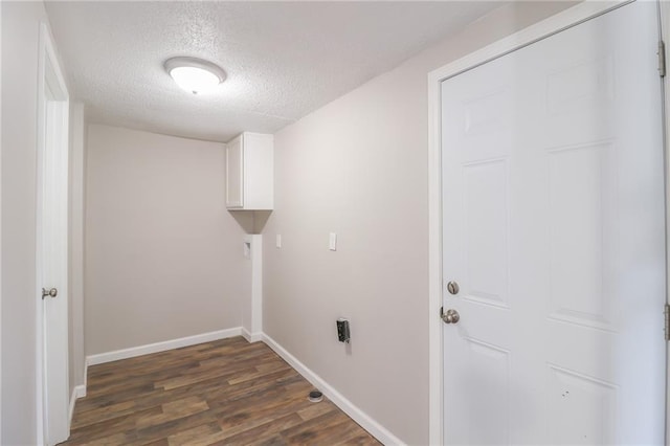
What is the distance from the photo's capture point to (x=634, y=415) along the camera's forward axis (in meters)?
1.04

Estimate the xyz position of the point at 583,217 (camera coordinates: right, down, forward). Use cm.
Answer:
(90, -2, 114)

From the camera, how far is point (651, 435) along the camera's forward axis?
3.31ft

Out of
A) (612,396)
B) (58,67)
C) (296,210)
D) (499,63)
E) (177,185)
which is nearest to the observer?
(612,396)

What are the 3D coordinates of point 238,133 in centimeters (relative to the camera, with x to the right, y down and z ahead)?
(-103, -96, 338)

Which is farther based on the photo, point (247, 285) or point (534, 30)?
point (247, 285)

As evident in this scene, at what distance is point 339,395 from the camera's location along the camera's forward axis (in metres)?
2.38

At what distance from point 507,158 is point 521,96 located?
25 cm

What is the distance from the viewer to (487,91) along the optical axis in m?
1.43

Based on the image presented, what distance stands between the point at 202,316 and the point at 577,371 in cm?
352

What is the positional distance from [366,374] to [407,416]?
1.27ft

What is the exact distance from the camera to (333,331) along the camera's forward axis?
248 cm

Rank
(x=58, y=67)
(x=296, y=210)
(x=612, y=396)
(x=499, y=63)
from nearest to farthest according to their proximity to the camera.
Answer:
(x=612, y=396) < (x=499, y=63) < (x=58, y=67) < (x=296, y=210)

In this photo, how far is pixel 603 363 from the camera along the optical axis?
3.61 feet

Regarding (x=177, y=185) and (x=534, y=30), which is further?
(x=177, y=185)

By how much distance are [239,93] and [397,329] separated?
1.96 m

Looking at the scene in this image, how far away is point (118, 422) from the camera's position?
2193 millimetres

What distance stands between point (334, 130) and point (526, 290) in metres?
1.71

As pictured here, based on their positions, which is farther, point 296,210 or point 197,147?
point 197,147

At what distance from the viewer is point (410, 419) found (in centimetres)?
180

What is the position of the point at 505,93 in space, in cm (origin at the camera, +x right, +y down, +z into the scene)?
(74, -56, 137)

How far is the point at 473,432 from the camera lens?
149cm

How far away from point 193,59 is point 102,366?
2987 mm
